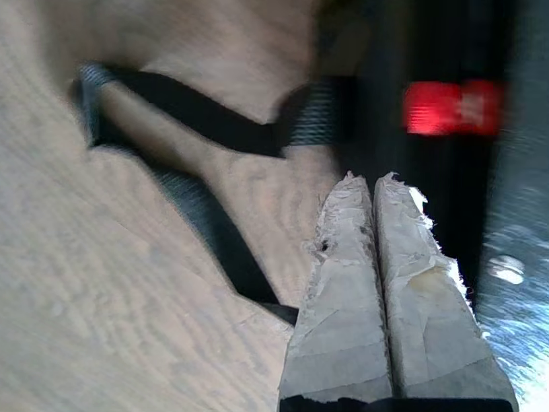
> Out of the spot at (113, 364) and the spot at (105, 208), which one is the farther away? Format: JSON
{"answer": "spot at (113, 364)"}
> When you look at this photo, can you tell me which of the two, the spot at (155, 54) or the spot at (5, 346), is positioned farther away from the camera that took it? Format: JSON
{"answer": "spot at (5, 346)"}
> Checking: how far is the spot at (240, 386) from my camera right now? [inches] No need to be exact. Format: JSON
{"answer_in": 17}
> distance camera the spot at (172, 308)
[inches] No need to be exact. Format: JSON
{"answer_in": 16}
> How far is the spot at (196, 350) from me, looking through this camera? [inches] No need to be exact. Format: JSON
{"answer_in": 16}
